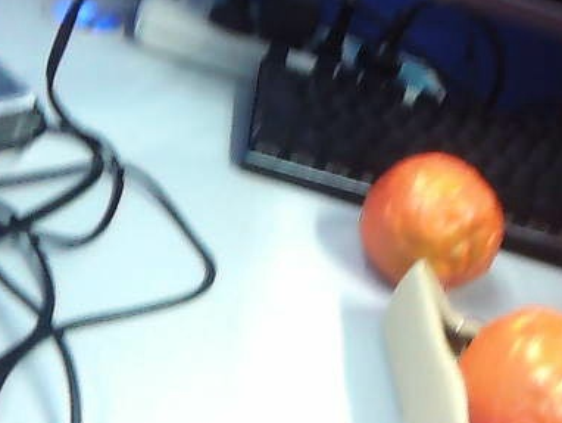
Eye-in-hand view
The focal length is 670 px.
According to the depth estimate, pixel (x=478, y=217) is 34.8 cm from the camera.
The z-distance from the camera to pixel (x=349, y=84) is 50.2 cm.
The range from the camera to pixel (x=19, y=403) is 24.2 cm.
